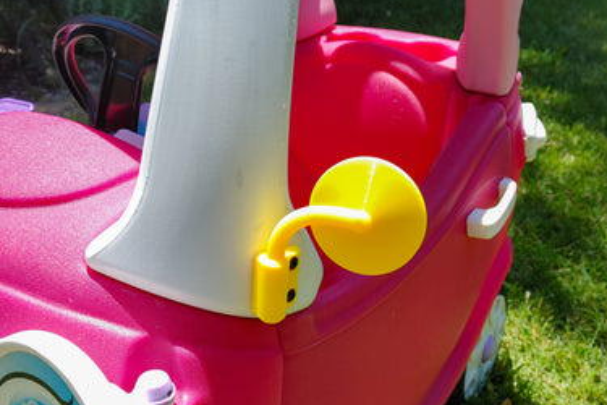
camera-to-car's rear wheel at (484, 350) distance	1.54 m
